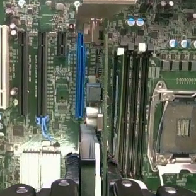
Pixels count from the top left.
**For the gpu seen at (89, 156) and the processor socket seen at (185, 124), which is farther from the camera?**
the processor socket

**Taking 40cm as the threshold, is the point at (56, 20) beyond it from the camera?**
no

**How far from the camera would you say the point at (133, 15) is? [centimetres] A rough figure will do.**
26cm

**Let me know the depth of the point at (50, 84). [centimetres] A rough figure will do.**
26cm

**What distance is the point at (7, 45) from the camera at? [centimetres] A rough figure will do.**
25cm

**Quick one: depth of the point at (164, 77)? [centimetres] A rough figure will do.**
28cm

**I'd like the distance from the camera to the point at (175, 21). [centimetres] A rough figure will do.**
27cm

